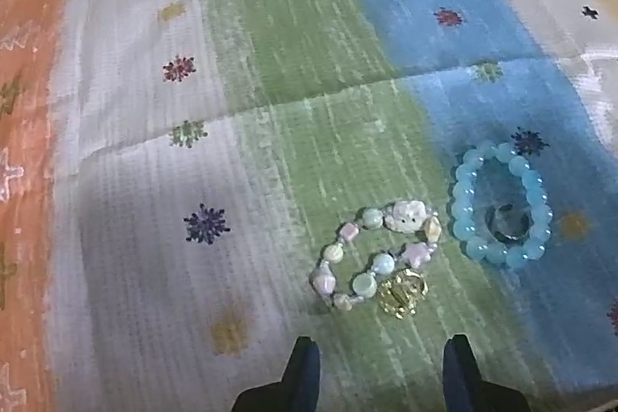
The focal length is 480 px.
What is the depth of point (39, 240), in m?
0.205
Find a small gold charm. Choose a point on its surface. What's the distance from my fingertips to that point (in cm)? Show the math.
Where the fingertips would meet: pixel (379, 361), depth: about 13.1 cm
Small gold charm: pixel (404, 289), depth: about 22.6 cm
Forward = object depth - fingertip depth = 22.6 - 13.1 = 9.5 cm
Right of the fingertips: about 1.1 cm
Down from the fingertips: about -1.0 cm
Total distance = sqrt(forward^2 + right^2 + down^2) = sqrt(9.5^2 + 1.1^2 + (-1.0)^2) = 9.6 cm
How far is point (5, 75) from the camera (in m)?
0.249
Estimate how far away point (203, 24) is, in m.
0.285
